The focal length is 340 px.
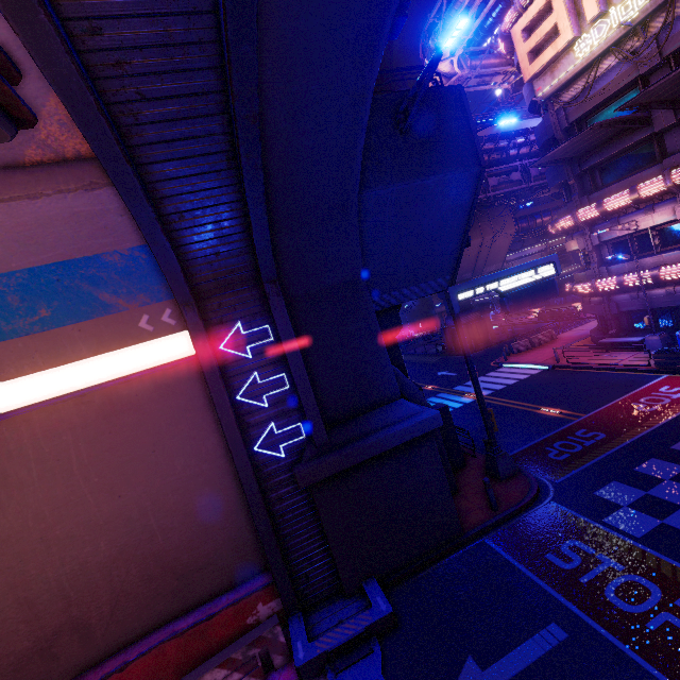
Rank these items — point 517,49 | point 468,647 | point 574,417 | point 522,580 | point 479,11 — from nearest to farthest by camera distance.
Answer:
point 468,647
point 522,580
point 574,417
point 517,49
point 479,11

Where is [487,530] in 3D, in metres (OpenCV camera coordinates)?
(4.49, 5.82, 10.37)

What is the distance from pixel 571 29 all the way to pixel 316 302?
72.9 feet

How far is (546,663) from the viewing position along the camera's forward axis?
6.57m

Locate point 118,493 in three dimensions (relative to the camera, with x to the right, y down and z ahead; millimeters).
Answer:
(-5594, 3877, 8586)

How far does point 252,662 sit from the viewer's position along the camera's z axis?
7871mm

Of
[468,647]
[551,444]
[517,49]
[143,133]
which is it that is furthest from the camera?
[517,49]

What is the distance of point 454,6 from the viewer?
71.7ft

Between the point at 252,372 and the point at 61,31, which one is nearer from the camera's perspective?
the point at 61,31

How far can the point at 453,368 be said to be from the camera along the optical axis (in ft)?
105

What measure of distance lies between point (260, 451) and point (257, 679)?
196 inches

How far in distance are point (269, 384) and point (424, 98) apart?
9.91 m

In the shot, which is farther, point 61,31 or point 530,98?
point 530,98

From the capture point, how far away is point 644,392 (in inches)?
625

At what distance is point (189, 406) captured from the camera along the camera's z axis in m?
9.19

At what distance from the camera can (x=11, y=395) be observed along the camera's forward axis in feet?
26.7

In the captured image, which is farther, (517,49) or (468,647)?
(517,49)

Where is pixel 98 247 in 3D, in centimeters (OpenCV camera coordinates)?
(-502, -193, 706)

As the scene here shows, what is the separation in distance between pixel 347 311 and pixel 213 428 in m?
5.00

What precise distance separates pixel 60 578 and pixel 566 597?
38.5 ft

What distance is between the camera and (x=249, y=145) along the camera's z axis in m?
5.92

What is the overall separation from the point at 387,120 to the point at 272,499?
1141cm

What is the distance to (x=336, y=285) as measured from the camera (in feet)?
32.5
